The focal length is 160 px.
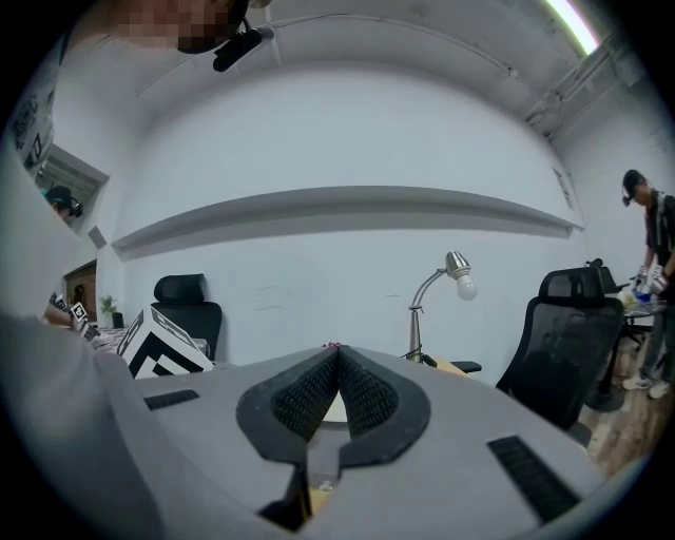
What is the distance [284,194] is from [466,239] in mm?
1070

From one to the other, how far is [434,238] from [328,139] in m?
0.791

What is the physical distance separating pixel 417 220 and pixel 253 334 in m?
1.090

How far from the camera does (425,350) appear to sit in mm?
751

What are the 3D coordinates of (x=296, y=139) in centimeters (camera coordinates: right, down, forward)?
(-22.3, -68.7, 70.4)

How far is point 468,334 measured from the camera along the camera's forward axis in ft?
2.495

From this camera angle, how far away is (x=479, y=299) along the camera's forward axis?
0.784 meters

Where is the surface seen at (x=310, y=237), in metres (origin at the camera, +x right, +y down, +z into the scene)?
(-0.144, -0.155, 0.803)

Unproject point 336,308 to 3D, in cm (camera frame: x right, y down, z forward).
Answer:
(-0.8, 20.1, 77.2)

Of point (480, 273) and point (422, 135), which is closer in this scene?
point (422, 135)

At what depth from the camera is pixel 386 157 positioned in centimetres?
69.6

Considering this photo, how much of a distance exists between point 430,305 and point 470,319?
0.314m

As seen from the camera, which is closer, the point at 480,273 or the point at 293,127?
the point at 293,127

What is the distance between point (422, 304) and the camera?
776 mm

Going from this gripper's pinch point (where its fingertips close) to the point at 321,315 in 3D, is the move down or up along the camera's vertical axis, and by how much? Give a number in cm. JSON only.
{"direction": "down", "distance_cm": 18.5}

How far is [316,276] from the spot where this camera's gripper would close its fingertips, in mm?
685

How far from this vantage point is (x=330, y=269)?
2.589 feet

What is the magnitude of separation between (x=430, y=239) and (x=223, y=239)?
118.3 cm

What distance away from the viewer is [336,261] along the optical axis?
794 mm

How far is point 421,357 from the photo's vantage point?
1.494ft

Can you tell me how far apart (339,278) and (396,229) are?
1.331 feet

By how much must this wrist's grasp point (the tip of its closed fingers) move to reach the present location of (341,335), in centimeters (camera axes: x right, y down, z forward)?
(2.0, 28.8, 65.4)

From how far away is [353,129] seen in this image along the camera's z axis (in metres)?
0.718

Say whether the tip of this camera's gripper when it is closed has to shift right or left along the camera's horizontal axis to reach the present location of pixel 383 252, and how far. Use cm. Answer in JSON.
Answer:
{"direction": "right", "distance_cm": 23.9}
